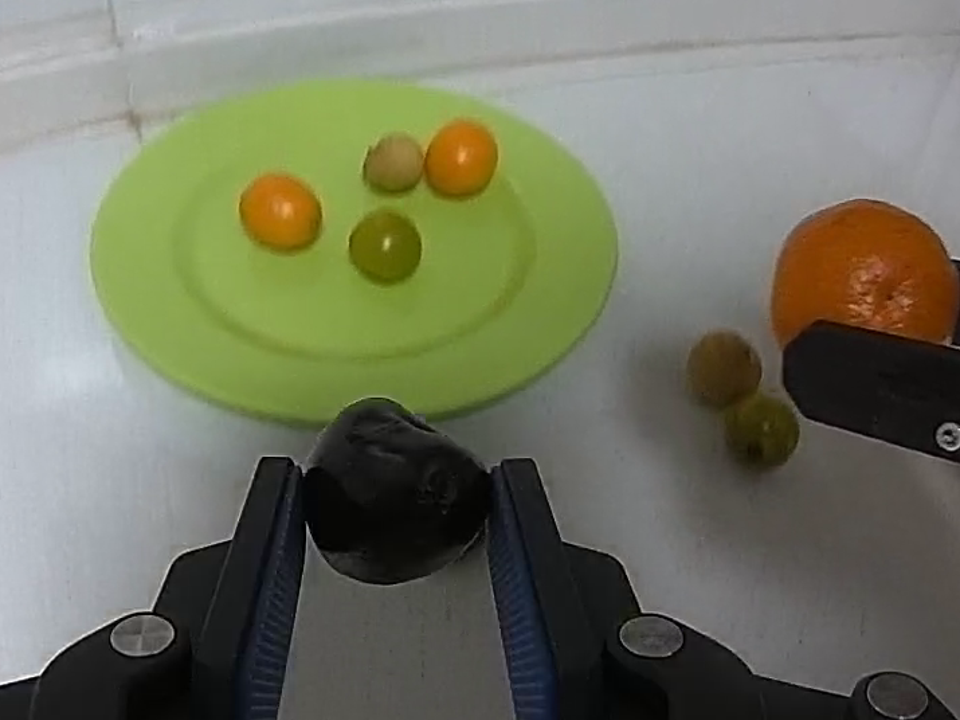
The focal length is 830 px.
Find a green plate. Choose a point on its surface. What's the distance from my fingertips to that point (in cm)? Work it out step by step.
Where the fingertips would meet: pixel (393, 487), depth: about 13.1 cm
Green plate: pixel (540, 289), depth: about 32.4 cm
Forward = object depth - fingertip depth = 32.4 - 13.1 = 19.3 cm
Right of the fingertips: about 5.8 cm
Down from the fingertips: about -2.8 cm
Straight-line distance = sqrt(forward^2 + right^2 + down^2) = sqrt(19.3^2 + 5.8^2 + (-2.8)^2) = 20.3 cm
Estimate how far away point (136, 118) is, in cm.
43.3
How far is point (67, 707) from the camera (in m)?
0.064
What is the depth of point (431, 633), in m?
0.229
